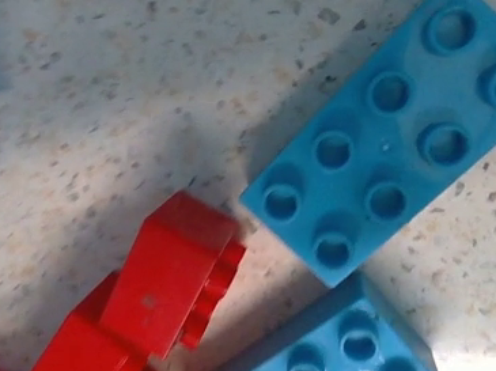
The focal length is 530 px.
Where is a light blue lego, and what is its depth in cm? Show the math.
Pixel: (454, 78)
Endpoints: (347, 83), (449, 185)
Span in pixels = √((449 − 347)² + (185 − 83)²) = 144 px
True span ≈ 3.1 cm
Distance from the camera = focal length × true span / span in pixels = 530 × 3.1 / 144 = 11.4 cm
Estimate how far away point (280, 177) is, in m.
0.12
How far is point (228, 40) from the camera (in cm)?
13.5
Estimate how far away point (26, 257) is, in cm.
17.0
